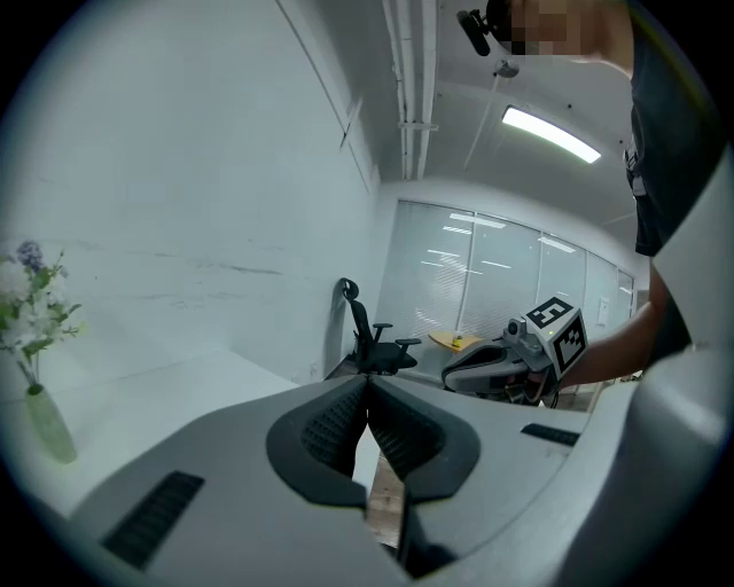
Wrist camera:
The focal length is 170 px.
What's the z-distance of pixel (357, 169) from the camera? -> 1.47 meters.
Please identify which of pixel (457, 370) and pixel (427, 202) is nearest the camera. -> Pixel (457, 370).
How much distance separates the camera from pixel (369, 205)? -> 2.11 meters.
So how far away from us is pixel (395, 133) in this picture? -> 2.23 meters.
